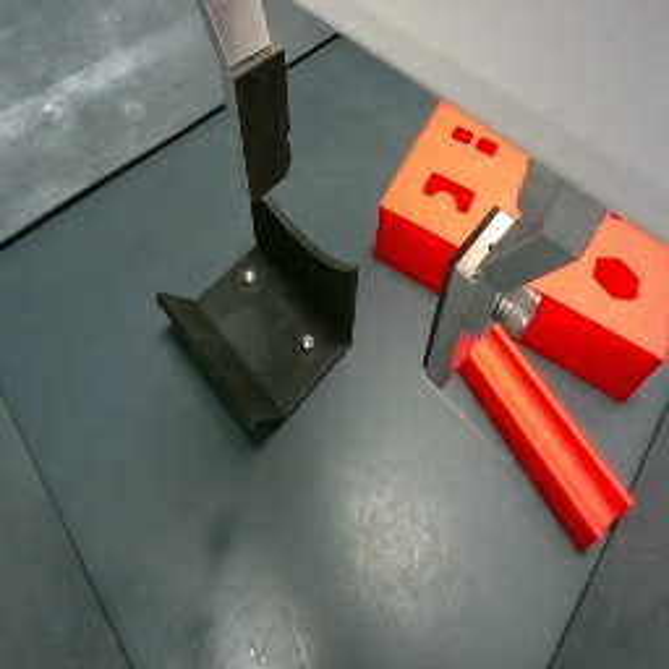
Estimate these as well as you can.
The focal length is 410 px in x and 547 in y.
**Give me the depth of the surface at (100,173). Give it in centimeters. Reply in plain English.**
Estimated at 42.5 cm.

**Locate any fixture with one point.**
(265,327)

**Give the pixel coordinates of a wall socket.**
There isn't a wall socket in this view.

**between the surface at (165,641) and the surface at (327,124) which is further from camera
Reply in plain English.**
It's the surface at (327,124).

